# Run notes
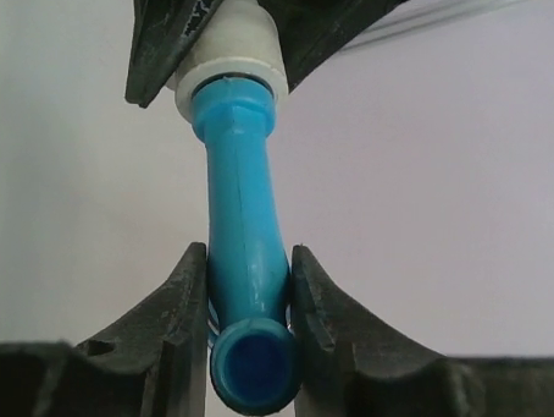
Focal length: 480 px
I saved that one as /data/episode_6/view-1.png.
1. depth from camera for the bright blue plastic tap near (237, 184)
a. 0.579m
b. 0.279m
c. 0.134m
c
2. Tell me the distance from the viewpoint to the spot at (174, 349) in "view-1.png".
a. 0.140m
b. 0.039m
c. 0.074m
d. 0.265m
c
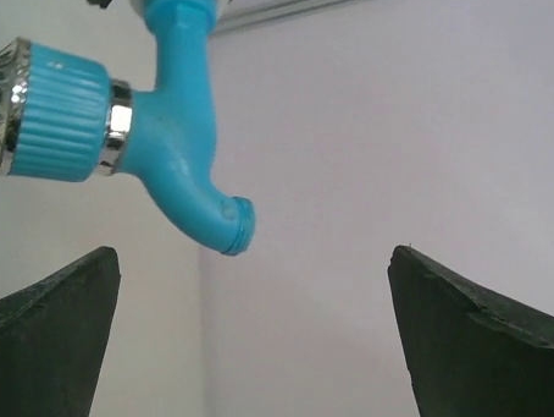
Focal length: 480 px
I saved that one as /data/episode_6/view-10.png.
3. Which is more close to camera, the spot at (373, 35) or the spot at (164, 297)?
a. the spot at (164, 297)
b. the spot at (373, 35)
a
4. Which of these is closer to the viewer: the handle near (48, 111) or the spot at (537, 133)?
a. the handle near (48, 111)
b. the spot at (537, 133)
a
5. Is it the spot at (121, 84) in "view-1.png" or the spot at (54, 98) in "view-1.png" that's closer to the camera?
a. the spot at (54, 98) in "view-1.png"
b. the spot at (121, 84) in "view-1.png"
a
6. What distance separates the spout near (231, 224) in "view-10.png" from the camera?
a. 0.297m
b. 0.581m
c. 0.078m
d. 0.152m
d
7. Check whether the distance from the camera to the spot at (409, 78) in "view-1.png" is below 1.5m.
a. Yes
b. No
a
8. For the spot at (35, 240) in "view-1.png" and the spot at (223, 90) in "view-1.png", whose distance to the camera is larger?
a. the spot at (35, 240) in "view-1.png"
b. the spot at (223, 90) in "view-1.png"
a
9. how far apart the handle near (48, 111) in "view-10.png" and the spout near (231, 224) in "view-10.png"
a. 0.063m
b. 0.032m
a
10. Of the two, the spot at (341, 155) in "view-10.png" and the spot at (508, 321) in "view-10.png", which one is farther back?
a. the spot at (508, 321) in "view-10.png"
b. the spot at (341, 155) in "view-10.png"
b
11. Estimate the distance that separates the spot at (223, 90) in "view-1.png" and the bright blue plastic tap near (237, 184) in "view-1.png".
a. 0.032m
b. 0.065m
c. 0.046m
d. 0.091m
a
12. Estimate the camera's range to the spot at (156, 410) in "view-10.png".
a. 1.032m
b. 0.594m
b
